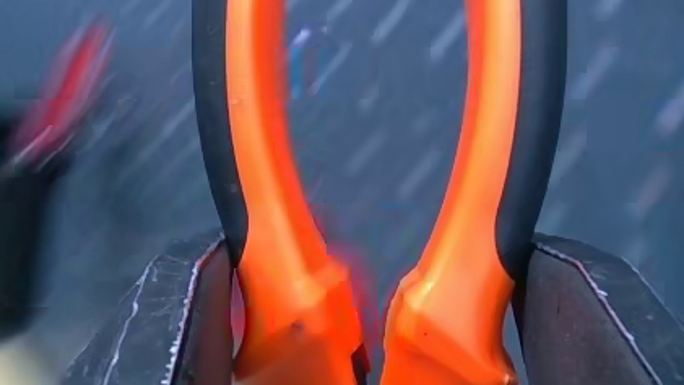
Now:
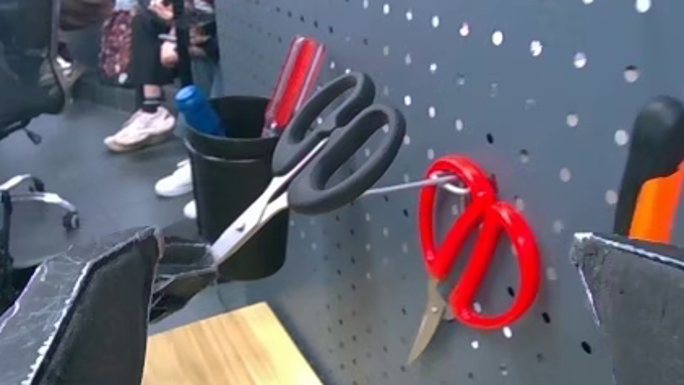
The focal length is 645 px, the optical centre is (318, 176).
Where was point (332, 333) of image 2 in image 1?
out of view
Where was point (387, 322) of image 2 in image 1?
hidden
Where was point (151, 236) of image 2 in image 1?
on the gripper
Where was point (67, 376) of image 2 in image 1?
on the gripper
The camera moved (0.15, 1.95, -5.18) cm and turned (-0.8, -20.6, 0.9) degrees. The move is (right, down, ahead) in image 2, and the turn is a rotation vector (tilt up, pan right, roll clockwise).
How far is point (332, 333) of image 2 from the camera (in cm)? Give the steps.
Match in image 1: out of view, so can't triangulate
Depth ≈ 57.7 cm
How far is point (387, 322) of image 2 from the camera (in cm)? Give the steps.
Match in image 1: hidden, so can't triangulate
Depth ≈ 46.9 cm
